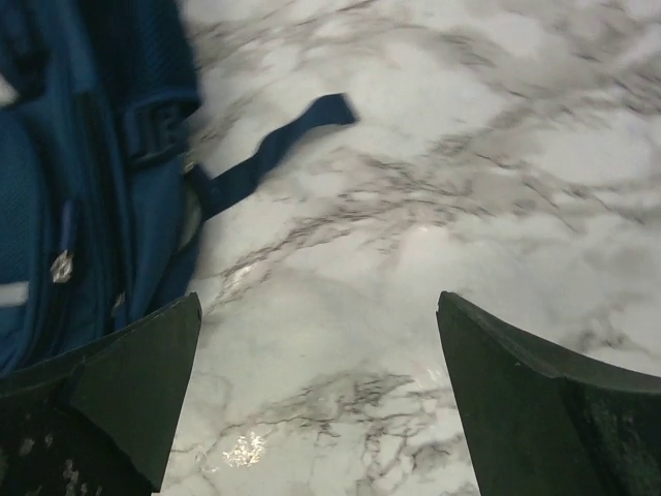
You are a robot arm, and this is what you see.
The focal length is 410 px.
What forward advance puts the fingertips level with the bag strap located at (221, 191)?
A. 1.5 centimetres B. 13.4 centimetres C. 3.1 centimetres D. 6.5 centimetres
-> B
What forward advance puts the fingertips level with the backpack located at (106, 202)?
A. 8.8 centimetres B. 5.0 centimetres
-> A
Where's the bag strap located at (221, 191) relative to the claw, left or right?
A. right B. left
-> B
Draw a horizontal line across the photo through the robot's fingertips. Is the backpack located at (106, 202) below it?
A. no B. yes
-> A
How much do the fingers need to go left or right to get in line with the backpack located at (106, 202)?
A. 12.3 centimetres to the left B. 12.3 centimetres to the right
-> A
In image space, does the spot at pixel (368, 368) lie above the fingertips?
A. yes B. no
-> B
